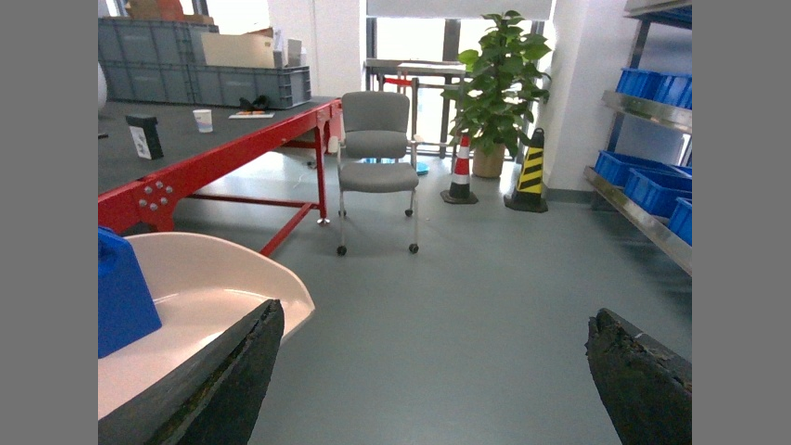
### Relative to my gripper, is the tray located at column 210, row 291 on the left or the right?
Left

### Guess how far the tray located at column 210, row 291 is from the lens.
Roughly 33.2 centimetres

